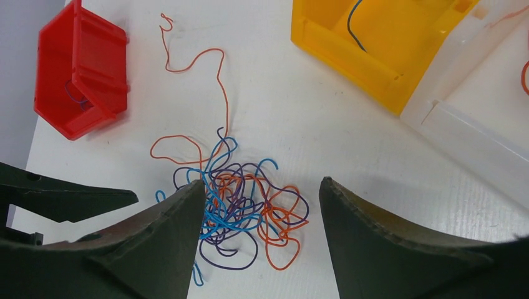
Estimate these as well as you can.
- Someone directly behind the camera, looking where it looks, wants to face the yellow bin at column 401, row 28. Should they turn right or left? Return JSON.
- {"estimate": "right"}
- Would the test x > width / 2 evaluate to true for the red bin at column 82, row 90? Return JSON.
- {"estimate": "no"}
- To centre the red bin at column 82, row 90 in the shot, which way should the camera pan, left or right? Return JSON.
- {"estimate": "left"}
